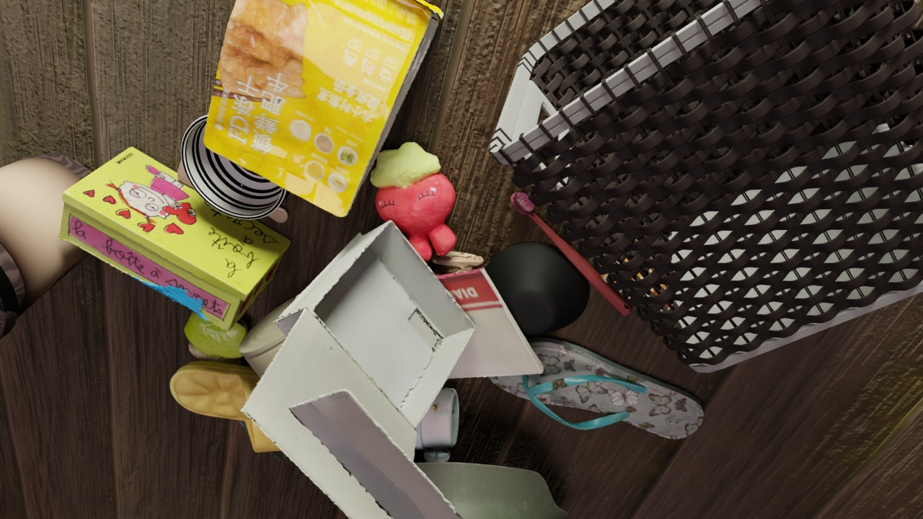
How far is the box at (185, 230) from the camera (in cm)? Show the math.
Edge pixels: (77, 182), (264, 289)
Physical size parallel to the image plane ≈ 25.0 cm
Size in the image = √((264 - 77)² + (289 - 182)²) = 215 px
Focal length ≈ 660 px
Depth = focal length × physical size / size in the image = 660 × 25.0 / 215 = 76.7 cm
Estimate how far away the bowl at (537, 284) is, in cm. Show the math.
Edge pixels: (517, 243), (565, 326)
Physical size parallel to the image plane ≈ 10.9 cm
Size in the image = √((565 - 517)² + (326 - 243)²) = 96 px
Depth = focal length × physical size / size in the image = 660 × 10.9 / 96 = 74.9 cm
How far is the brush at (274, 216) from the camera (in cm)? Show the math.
Edge pixels: (177, 170), (287, 220)
Physical size parallel to the image plane ≈ 14.3 cm
Size in the image = √((287 - 177)² + (220 - 170)²) = 121 px
Depth = focal length × physical size / size in the image = 660 × 14.3 / 121 = 78.0 cm
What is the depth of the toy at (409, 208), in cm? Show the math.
Edge pixels: (420, 145), (420, 256)
Physical size parallel to the image plane ≈ 12.0 cm
Size in the image = 256 - 145 = 111 px
Depth = focal length × physical size / size in the image = 660 × 12.0 / 111 = 71.4 cm
